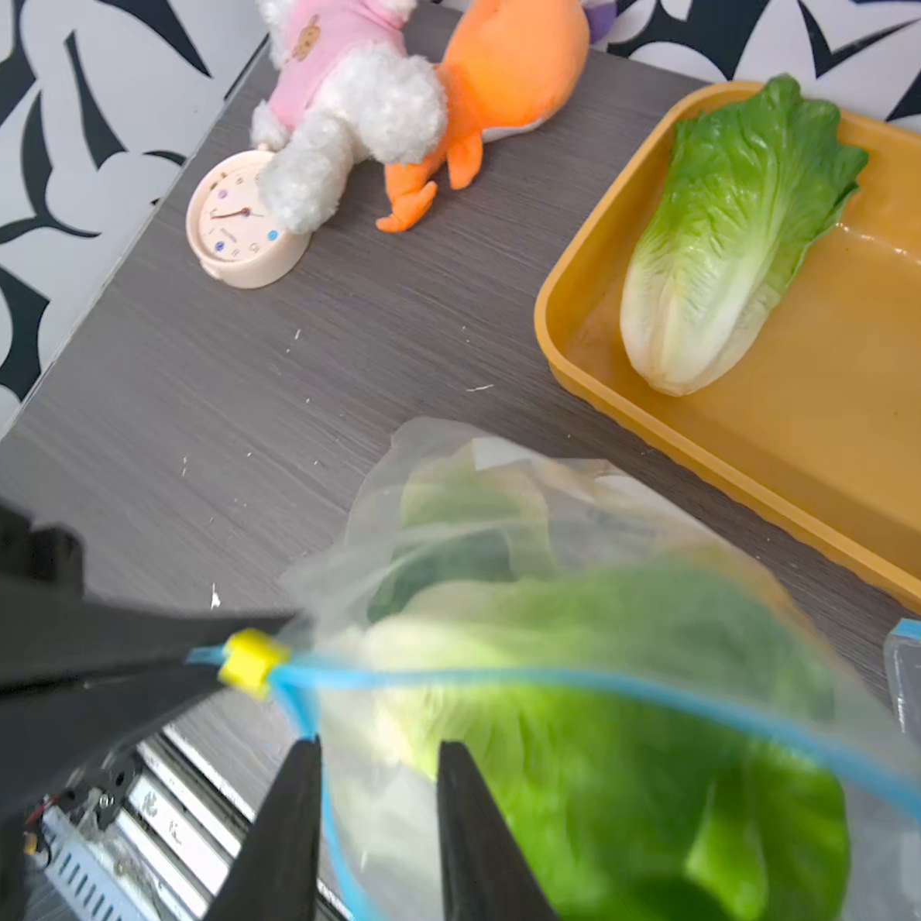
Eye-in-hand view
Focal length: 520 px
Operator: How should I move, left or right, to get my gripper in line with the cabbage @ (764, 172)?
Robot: right
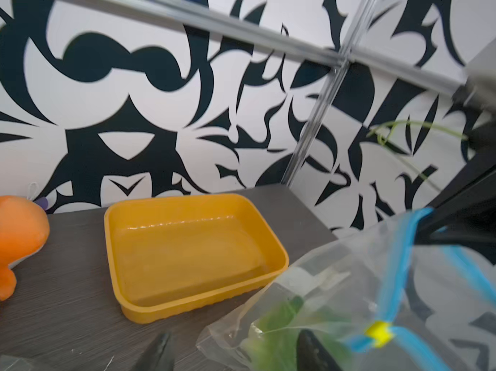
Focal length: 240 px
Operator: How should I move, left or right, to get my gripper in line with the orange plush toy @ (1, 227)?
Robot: left
